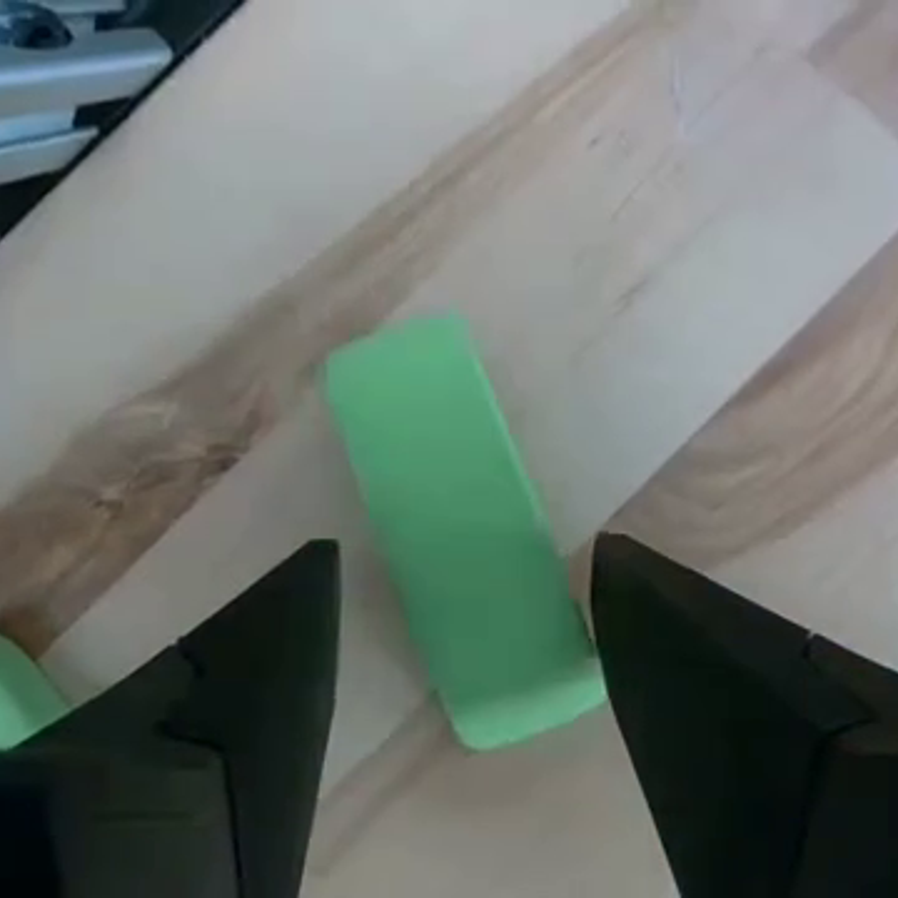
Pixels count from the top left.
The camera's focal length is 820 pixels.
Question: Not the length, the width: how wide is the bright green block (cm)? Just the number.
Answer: 2.0

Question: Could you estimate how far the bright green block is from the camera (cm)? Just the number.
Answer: 10.0

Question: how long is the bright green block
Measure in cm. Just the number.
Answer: 5.4

